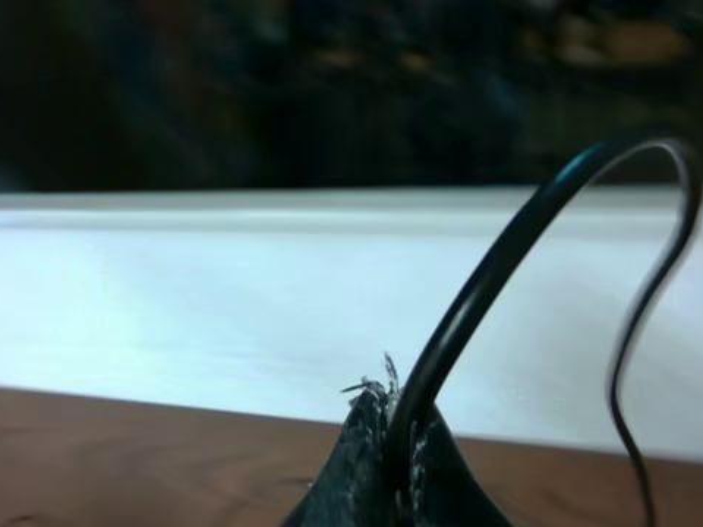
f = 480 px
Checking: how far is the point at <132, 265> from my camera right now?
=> 64.8cm.
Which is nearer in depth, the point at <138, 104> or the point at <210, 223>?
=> The point at <210, 223>.
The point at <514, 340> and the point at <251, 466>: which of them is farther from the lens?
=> The point at <251, 466>.
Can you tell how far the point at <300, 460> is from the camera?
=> 71.3cm.
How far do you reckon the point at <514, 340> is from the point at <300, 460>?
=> 36.8cm.
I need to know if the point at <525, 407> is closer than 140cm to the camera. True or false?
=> True.
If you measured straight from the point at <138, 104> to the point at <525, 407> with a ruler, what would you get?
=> 73.2cm.
